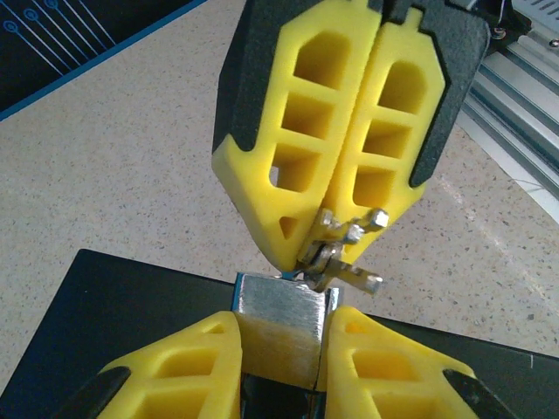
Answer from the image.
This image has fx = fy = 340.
[request] move needed by the fingertips to reach the key at (342, 253), gripper frame
Reply in plain English.
[reply] To land the fingertips on the key at (342, 253), translate the gripper 0.6 in to the right, 1.0 in up and 0.1 in forward.
[request] move needed by the fingertips to reach the padlock at (278, 319), gripper frame
Reply in plain English.
[reply] To land the fingertips on the padlock at (278, 319), translate the gripper 0.1 in to the left, 0.3 in up and 0.0 in back.
[request] Distance the end effector must still advance to draw even with the black box at (113, 314)? Reply in plain English.
[reply] The forward offset of the black box at (113, 314) from the gripper's fingertips along the gripper's axis is 1.3 in.
[request] For alignment with the black box at (113, 314), what lateral step should the arm take? Reply in plain English.
[reply] Laterally, the black box at (113, 314) lies away from the gripper tips by 2.7 in to the left.
